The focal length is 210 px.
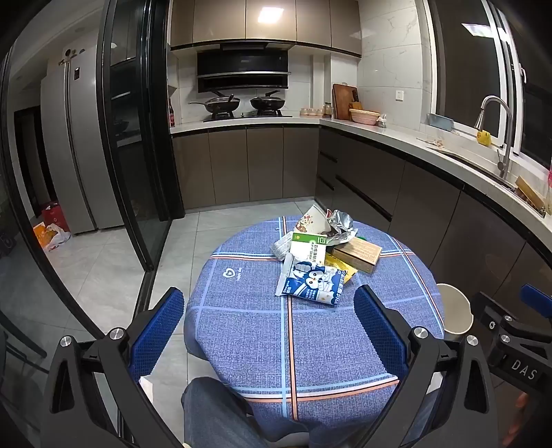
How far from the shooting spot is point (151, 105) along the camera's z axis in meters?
1.255

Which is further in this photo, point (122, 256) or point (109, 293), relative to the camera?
point (122, 256)

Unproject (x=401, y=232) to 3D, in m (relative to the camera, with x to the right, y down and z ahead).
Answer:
(0.663, 0.006, 0.944)

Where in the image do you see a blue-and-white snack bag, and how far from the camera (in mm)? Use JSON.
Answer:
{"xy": [311, 282], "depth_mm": 403}

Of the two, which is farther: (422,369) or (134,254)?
(134,254)

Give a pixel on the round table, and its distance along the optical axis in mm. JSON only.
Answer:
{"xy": [242, 331], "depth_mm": 341}

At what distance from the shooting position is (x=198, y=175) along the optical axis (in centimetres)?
175.3

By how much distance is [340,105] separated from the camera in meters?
1.765

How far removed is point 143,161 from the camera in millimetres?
1250

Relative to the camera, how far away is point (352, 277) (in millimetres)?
447

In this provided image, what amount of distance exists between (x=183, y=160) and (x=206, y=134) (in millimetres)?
301

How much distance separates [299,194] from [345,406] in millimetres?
1921

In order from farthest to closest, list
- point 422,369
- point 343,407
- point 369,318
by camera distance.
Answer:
1. point 343,407
2. point 369,318
3. point 422,369

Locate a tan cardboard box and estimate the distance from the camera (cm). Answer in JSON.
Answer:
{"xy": [359, 254], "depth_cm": 46.4}

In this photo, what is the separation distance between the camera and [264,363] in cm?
28.9

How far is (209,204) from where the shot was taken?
1922mm

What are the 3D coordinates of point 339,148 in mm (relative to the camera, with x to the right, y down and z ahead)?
(505, -618, 1439)

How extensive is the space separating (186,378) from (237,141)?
5.558 feet

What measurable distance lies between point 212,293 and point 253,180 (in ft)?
5.159

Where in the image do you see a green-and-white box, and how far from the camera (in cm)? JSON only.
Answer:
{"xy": [308, 245], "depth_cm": 46.3}

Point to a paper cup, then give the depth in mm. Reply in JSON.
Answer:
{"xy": [312, 220], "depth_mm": 510}

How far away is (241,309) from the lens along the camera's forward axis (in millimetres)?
382
